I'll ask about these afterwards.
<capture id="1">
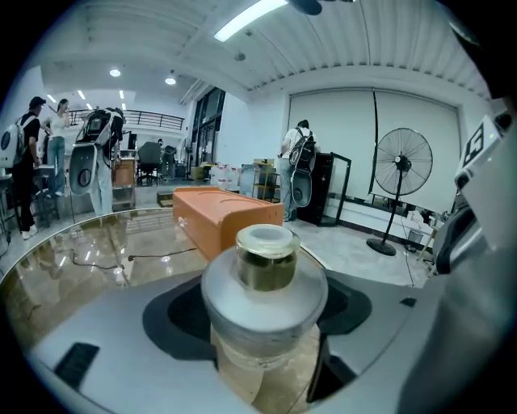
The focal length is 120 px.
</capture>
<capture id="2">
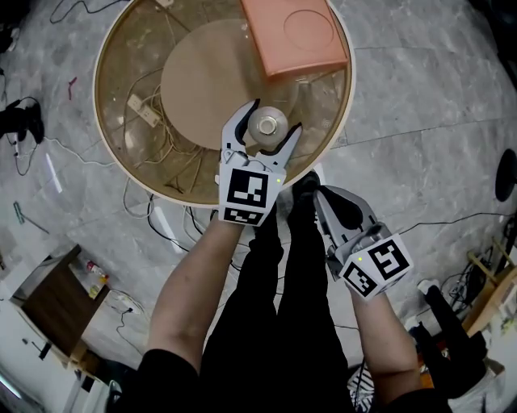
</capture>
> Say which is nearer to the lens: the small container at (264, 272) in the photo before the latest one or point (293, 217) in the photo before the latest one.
the small container at (264, 272) in the photo before the latest one
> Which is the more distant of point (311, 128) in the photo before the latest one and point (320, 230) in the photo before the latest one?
point (311, 128) in the photo before the latest one
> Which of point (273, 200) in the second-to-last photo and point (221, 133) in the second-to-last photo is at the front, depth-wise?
point (273, 200) in the second-to-last photo
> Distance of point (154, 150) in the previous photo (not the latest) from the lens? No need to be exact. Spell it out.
one hundred seventy-six centimetres
